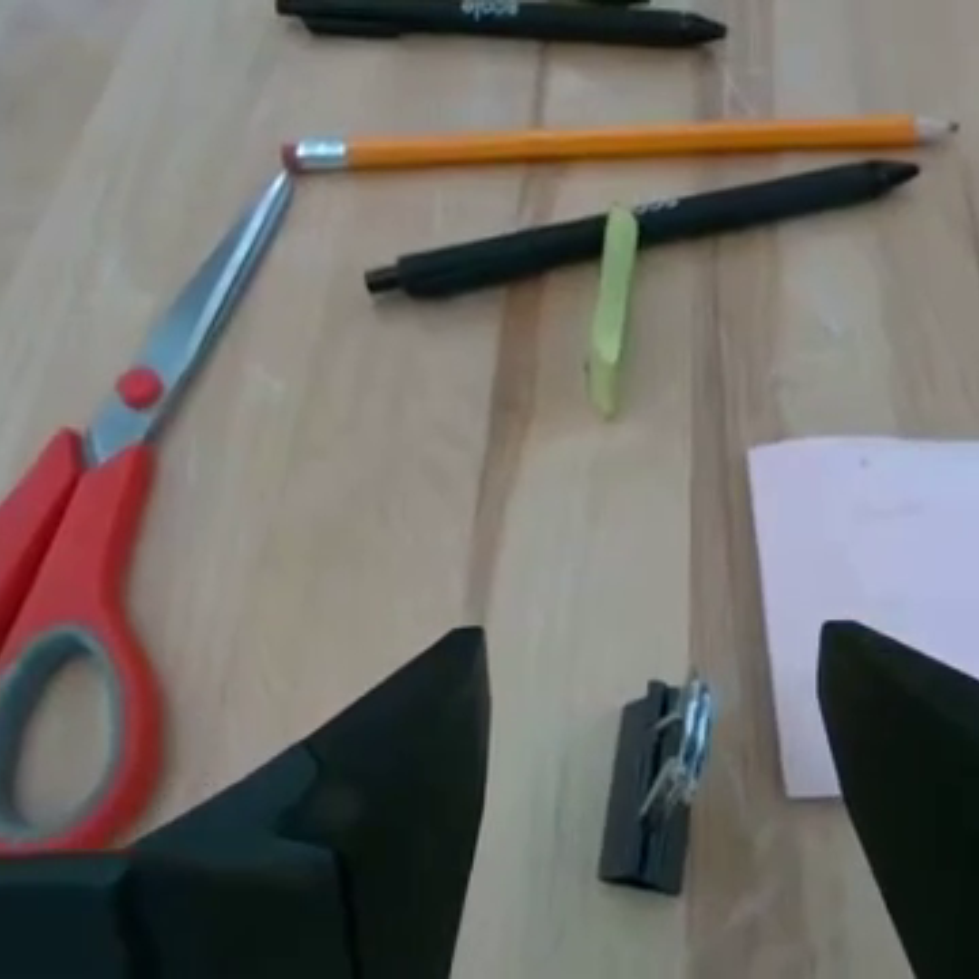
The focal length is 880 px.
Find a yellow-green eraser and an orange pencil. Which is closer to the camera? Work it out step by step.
Yellow-green eraser: at (615, 305), depth ≈ 19.8 cm
Orange pencil: at (615, 137), depth ≈ 24.4 cm
Depths: 19.8 < 24.4
Closer: yellow-green eraser
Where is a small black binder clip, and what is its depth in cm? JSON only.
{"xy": [656, 792], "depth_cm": 16.1}
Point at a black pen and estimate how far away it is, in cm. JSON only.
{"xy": [654, 224], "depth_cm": 22.6}
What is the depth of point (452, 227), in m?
0.240
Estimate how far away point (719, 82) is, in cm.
26.1
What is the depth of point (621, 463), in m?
0.201
